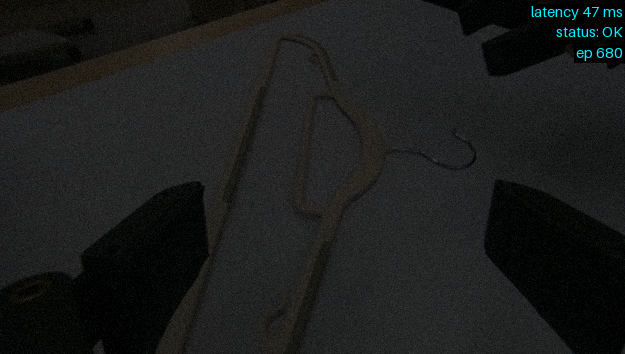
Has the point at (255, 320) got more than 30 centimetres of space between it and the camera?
No.

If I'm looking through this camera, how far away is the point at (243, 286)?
19.4 centimetres.

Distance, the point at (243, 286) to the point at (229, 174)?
9.1 centimetres.

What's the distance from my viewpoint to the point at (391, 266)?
20.6 centimetres.

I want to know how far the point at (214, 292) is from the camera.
19.1 centimetres.

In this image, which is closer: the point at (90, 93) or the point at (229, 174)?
The point at (229, 174).

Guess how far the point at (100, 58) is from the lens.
41.3 centimetres.

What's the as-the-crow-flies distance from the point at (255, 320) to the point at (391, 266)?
9.0 centimetres.

